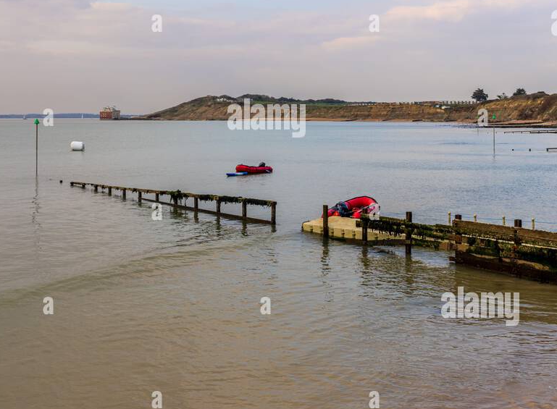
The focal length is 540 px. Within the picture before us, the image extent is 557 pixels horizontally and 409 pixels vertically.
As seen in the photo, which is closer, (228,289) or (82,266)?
(228,289)

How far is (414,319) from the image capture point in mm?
19380

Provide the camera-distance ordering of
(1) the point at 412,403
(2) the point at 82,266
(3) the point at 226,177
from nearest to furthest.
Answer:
1. (1) the point at 412,403
2. (2) the point at 82,266
3. (3) the point at 226,177

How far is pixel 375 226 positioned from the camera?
3070 cm

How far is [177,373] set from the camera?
1507 centimetres

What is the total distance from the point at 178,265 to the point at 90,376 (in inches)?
510

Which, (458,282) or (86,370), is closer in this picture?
(86,370)

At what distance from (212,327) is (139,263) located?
34.8 ft

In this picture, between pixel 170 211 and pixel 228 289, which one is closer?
pixel 228 289

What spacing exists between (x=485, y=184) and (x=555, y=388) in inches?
2063

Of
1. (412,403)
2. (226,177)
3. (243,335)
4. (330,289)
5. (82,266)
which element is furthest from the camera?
(226,177)

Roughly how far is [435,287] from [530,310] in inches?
163

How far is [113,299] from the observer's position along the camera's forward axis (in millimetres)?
22070

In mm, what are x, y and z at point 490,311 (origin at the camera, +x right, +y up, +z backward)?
(7604, -3816, -19977)

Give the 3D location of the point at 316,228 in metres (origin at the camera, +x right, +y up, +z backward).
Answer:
(2.36, -1.47, -34.31)

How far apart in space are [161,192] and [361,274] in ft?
80.8

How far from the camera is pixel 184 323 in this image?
62.7 feet

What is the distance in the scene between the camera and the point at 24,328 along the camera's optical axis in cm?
1889

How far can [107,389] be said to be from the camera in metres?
14.3

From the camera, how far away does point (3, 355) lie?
16560 mm

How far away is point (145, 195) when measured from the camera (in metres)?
54.3

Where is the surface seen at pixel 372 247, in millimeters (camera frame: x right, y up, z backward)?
(5357, -2434, -31144)

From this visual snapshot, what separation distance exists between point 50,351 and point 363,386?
949cm
